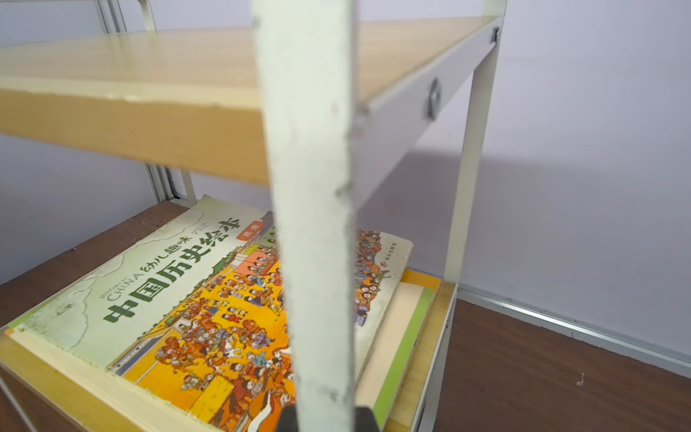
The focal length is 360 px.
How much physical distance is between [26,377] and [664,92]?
0.550m

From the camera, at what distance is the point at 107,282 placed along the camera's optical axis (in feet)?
0.872

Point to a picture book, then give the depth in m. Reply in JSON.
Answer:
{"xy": [204, 311], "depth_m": 0.247}

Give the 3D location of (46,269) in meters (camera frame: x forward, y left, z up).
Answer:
(0.609, 0.569, -0.095)

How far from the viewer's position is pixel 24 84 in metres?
0.081

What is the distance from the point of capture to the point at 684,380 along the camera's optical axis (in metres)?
0.438

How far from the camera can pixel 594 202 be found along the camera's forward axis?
431 millimetres

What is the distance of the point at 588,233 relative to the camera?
17.58 inches

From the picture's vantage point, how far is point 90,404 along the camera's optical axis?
0.185 metres

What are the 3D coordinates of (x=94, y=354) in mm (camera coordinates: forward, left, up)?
(210, 161, -83)

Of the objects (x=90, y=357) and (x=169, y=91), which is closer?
(x=169, y=91)

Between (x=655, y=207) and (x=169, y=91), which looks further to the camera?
(x=655, y=207)

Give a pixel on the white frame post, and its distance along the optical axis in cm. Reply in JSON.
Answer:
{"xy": [302, 169], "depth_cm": 4.7}

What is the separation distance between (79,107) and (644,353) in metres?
0.580

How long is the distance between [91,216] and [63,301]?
0.561m

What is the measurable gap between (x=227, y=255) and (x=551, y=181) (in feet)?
1.220

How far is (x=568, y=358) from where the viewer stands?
46.0cm

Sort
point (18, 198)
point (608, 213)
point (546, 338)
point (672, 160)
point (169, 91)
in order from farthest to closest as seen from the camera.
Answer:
1. point (18, 198)
2. point (546, 338)
3. point (608, 213)
4. point (672, 160)
5. point (169, 91)

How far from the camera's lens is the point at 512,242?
491 mm
